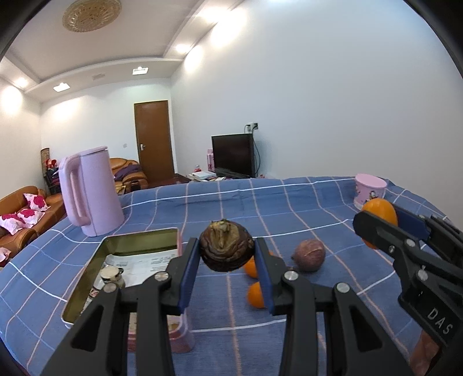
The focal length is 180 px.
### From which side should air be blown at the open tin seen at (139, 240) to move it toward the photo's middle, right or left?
left

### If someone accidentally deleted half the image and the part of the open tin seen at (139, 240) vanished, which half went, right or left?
left

